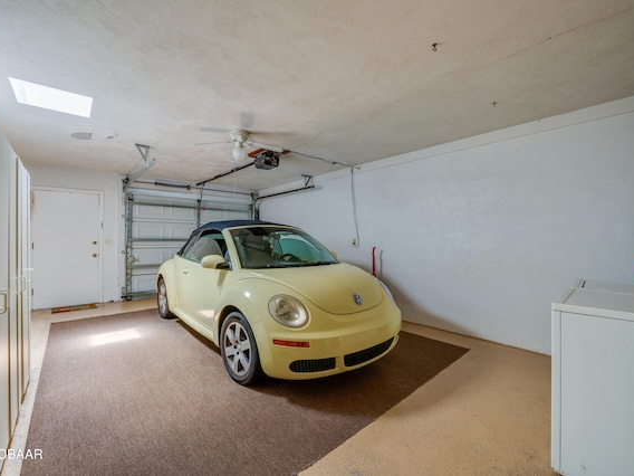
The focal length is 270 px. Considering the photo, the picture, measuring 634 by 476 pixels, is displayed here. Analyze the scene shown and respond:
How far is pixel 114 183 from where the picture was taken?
215 inches

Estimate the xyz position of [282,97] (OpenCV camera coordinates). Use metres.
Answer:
(-0.32, -1.33, 2.58)

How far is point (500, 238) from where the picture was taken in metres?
3.45

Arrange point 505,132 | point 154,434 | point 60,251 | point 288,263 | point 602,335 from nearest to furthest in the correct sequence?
point 602,335
point 154,434
point 288,263
point 505,132
point 60,251

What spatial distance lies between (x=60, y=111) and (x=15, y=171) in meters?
1.63

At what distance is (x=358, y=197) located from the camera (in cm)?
504

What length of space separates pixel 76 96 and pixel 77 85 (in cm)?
48

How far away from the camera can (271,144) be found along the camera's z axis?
386 centimetres

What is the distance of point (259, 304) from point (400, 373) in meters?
1.48

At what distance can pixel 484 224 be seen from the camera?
357 cm

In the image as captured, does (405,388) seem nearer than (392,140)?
Yes

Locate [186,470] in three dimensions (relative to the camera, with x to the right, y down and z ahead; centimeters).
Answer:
(-68, 122, 142)

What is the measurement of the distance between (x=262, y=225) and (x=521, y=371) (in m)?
3.02

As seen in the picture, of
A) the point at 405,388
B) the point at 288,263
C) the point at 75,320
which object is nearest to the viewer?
the point at 405,388

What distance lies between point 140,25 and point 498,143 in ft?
12.5

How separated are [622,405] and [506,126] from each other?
3.08 meters

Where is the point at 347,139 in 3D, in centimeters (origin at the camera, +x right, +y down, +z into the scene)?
(41, -133, 370)

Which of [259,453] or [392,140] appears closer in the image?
[259,453]

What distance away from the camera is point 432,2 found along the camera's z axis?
60.9 inches

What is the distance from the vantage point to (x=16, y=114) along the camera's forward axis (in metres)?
2.86

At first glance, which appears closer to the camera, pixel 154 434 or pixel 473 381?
pixel 154 434

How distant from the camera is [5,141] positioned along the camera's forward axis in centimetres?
147

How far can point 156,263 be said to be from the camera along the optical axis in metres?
6.02
